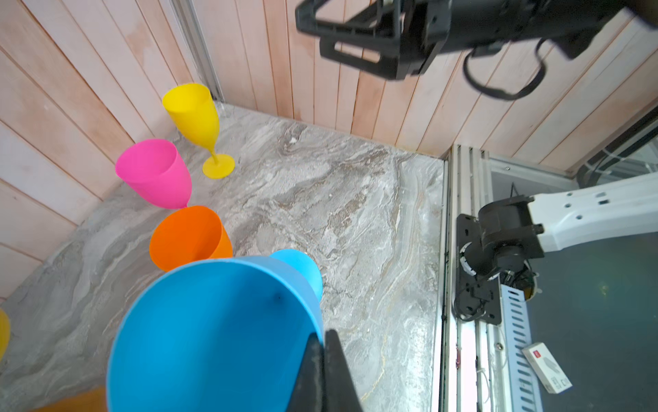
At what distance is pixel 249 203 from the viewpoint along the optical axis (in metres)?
0.51

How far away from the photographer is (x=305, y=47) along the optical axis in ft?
1.86

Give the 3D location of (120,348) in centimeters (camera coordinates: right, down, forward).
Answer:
(-7.7, 4.8, 8.8)

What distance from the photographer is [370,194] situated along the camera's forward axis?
20.76 inches

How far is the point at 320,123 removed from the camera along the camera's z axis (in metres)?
0.72

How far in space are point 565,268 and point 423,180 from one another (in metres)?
0.31

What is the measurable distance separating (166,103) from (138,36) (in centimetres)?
24.0

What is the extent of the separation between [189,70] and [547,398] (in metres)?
1.00

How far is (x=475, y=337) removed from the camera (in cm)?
38.4

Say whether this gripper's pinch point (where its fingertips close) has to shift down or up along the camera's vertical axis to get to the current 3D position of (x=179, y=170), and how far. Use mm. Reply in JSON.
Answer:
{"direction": "up", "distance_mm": 110}

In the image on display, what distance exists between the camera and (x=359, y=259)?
1.460 feet

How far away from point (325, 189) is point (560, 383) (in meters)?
0.48

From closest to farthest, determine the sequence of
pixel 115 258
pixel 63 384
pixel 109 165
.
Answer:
1. pixel 63 384
2. pixel 115 258
3. pixel 109 165

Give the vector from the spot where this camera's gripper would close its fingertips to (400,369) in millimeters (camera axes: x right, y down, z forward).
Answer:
(121, 175, 260)

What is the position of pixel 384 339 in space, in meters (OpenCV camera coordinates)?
(0.101, 0.192, 0.375)

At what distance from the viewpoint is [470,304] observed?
0.40 m

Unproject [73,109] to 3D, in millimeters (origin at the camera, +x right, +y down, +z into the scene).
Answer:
(-471, -184, 437)

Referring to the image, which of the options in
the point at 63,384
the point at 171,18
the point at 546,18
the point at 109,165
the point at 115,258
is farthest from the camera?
the point at 171,18

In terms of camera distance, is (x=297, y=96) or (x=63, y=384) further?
(x=297, y=96)

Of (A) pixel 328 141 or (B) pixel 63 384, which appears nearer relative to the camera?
(B) pixel 63 384

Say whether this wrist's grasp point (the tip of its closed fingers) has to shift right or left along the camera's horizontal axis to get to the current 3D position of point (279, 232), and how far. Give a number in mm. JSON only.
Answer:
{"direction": "left", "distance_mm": 86}

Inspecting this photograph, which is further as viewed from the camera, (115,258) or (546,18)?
(115,258)

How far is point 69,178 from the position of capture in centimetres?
45.4

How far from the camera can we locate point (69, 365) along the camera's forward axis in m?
0.34

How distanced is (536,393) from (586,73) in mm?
540

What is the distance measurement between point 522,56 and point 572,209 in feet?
1.09

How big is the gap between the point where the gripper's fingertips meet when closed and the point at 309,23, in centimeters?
20.0
